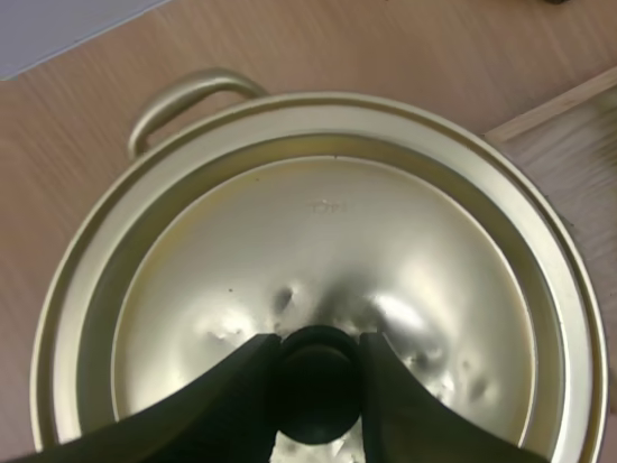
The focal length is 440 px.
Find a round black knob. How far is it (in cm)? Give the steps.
Pixel: (316, 382)
Opposite edges: (315, 326), (315, 444)
Size in pixels = 444 − 326 = 118 px
Real size ≈ 3.0 cm
Depth = focal length × real size / size in pixels = 440 × 3.0 / 118 = 11.2 cm
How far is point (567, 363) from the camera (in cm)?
14.3
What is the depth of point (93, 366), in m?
0.14
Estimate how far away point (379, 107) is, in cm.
14.3
